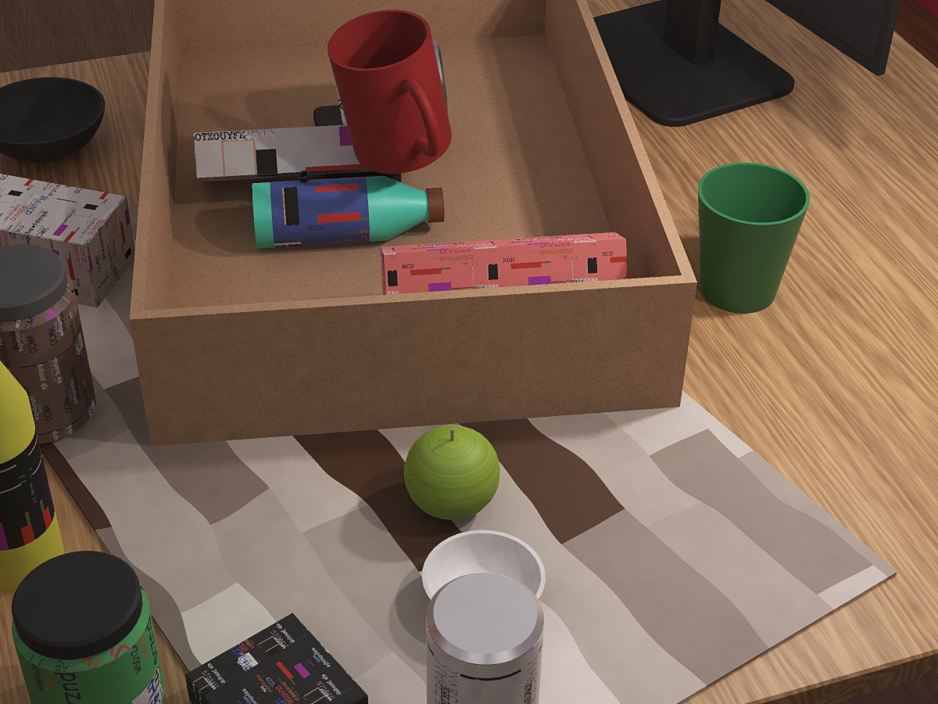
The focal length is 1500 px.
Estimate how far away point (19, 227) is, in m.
1.212
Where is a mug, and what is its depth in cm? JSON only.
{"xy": [392, 95], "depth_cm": 119.1}
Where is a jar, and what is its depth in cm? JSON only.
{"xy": [86, 633], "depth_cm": 84.8}
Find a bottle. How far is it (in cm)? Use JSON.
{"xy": [340, 210], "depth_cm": 126.5}
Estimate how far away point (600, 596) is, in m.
1.005
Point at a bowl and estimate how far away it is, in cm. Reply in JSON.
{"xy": [48, 118], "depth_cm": 145.0}
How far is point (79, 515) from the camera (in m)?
1.060
